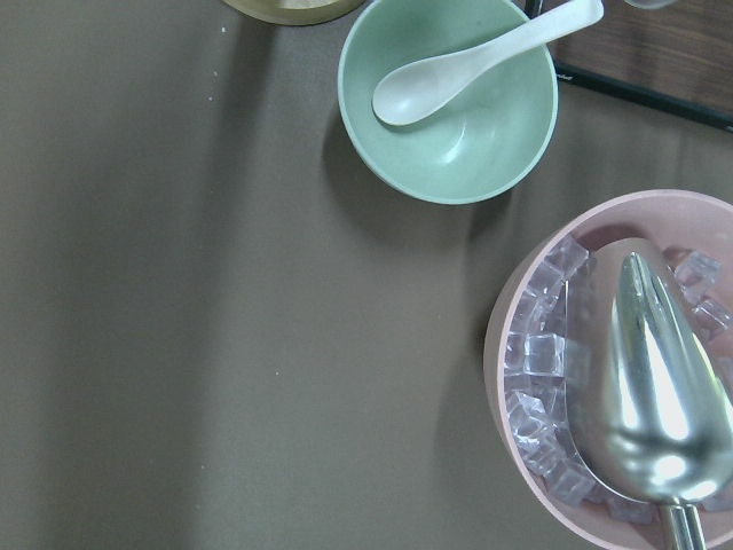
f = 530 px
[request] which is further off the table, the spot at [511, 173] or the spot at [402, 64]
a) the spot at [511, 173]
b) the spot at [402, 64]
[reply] a) the spot at [511, 173]
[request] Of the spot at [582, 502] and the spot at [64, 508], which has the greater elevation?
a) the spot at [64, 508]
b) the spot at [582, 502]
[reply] b) the spot at [582, 502]
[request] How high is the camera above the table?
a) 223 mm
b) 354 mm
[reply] b) 354 mm
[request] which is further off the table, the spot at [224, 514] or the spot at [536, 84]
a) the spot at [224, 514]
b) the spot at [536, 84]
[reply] b) the spot at [536, 84]
